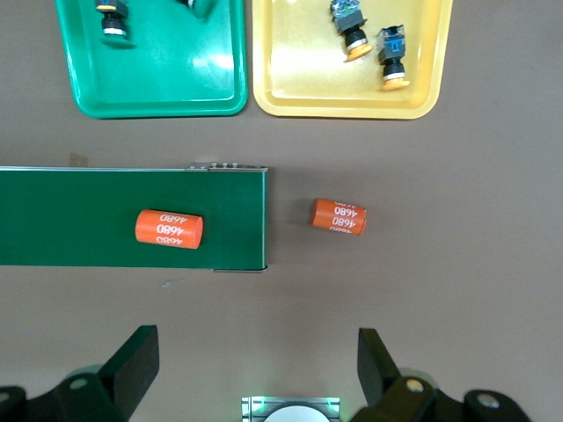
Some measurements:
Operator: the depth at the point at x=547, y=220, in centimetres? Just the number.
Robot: 56.3
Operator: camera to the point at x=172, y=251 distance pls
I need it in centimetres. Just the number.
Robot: 50.9
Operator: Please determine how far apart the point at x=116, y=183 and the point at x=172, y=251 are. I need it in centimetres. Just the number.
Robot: 12.6
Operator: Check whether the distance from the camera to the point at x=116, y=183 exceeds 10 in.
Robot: Yes
